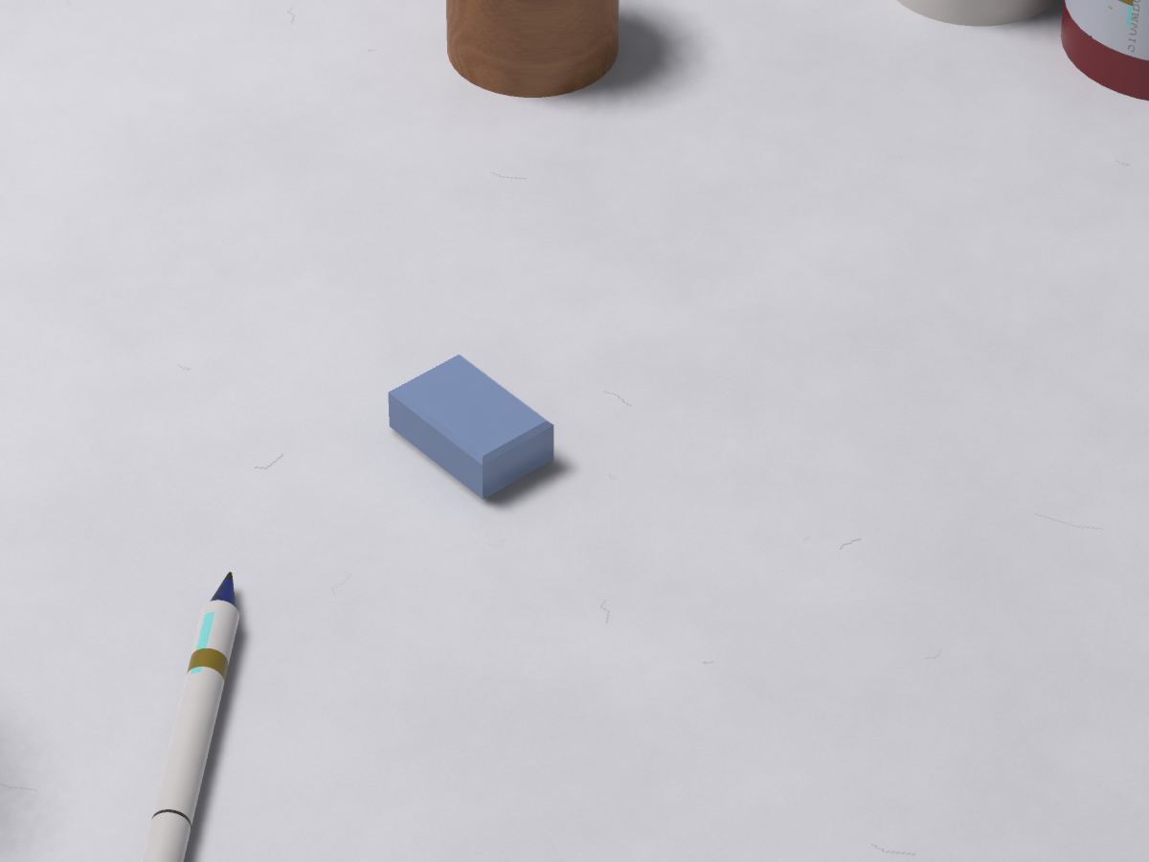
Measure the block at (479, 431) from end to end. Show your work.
Physical size ≈ 4.3 cm
Edge pixels: (412, 379), (530, 471)
Size in the image = √((530 − 412)² + (471 − 379)²) = 150 px
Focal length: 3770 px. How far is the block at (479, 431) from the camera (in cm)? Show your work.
Distance from the camera = focal length × physical size ÷ size in the image = 3770 × 4.3 ÷ 150 = 108.1 cm
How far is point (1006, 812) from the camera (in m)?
0.94
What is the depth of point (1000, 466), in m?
1.04
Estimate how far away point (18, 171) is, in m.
1.15
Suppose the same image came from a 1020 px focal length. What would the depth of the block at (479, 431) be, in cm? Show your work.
Distance from the camera = focal length × physical size ÷ size in the image = 1020 × 4.3 ÷ 150 = 29.2 cm
